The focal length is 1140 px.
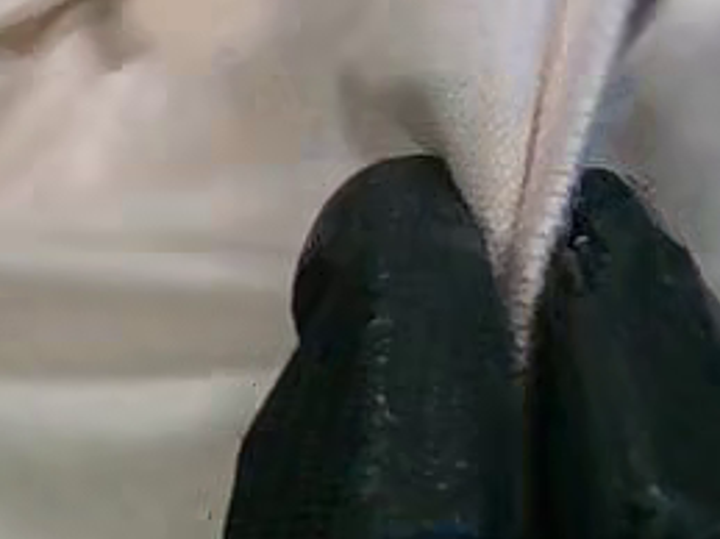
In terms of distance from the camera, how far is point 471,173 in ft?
0.262

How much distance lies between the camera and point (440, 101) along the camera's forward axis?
0.084 m

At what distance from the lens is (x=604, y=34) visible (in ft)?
0.267

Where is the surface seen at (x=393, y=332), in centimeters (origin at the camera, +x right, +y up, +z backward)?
(0.2, -0.4, -6.7)

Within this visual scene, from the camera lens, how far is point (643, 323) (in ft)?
0.222

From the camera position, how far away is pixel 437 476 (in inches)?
2.40

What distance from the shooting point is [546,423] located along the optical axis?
0.071 m

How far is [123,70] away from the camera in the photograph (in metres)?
0.373

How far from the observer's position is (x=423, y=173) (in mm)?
81

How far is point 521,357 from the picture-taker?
7.4 centimetres
